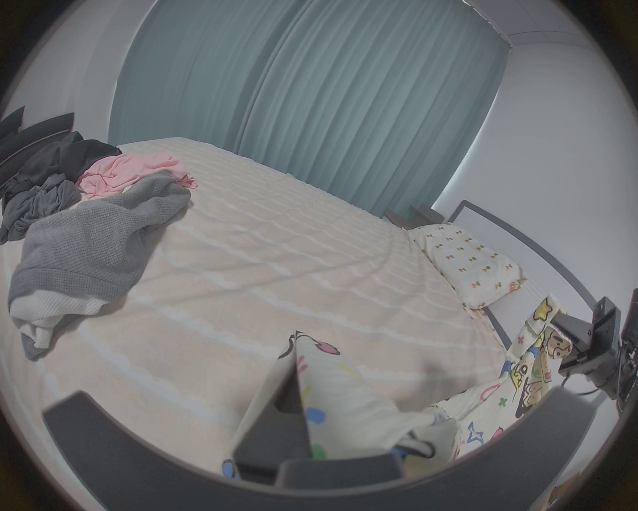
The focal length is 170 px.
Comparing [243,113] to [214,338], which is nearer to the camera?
[214,338]

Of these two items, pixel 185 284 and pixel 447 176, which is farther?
pixel 447 176

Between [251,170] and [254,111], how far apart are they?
0.666 meters

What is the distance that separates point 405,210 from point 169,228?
166.3cm

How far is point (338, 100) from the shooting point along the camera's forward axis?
936 mm

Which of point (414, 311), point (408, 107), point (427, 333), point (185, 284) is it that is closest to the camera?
point (185, 284)

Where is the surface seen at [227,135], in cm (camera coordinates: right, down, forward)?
(-67.4, -88.6, 103.0)

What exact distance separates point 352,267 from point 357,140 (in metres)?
1.146

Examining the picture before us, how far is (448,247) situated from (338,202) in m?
0.658

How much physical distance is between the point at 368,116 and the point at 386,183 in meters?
0.537

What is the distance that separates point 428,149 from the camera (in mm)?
1122

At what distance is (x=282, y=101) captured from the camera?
3.067ft

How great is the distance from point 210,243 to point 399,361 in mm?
367

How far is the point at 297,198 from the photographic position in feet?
2.128

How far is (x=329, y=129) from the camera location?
1.059 metres

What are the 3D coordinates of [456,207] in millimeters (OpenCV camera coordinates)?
(1066, -364, 1075)

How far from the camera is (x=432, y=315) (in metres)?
0.389

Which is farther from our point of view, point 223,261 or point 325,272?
point 325,272

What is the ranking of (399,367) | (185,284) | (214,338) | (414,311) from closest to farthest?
(214,338), (185,284), (399,367), (414,311)

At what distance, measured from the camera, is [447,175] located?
1.201 meters

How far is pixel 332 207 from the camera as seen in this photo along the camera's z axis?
78.0 centimetres

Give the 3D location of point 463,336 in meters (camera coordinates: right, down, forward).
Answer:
(0.419, 0.233, 0.373)

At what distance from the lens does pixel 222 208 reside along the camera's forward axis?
0.368 meters
